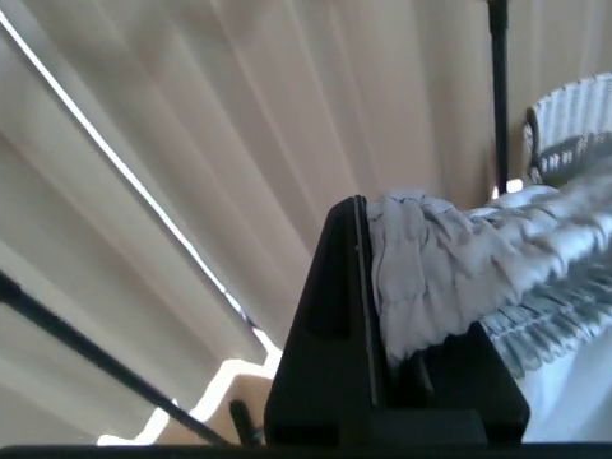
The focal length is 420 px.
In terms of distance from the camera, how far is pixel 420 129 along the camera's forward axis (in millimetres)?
942

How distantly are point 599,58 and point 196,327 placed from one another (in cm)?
131.6

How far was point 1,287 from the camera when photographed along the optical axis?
47.9 centimetres

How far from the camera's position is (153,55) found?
66.7 cm

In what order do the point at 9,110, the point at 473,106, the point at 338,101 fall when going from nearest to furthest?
the point at 9,110 → the point at 338,101 → the point at 473,106

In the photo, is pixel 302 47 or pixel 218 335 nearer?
pixel 302 47

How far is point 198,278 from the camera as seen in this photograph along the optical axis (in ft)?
3.04

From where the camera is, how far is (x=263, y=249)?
974 millimetres

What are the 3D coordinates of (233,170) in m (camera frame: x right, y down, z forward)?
(-0.138, -0.116, 0.821)

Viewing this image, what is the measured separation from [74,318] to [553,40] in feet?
4.10

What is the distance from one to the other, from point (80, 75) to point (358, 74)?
1.551 feet

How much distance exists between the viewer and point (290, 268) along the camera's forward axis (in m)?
1.03

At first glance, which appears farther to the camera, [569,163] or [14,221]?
[569,163]

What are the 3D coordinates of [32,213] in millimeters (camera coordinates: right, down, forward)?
(-451, -27, 728)

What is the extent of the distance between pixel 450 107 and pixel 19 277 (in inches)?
35.95

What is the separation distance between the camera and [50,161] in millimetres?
700

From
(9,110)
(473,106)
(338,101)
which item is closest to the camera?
(9,110)

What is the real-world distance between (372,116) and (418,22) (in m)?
0.20

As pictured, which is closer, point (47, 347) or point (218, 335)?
point (47, 347)

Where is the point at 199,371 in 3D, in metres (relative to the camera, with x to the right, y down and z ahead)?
(-0.276, 0.368, 1.116)

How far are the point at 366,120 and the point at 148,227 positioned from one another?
485 millimetres

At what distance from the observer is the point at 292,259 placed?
1.00 m

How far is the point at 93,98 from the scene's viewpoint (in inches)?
25.35
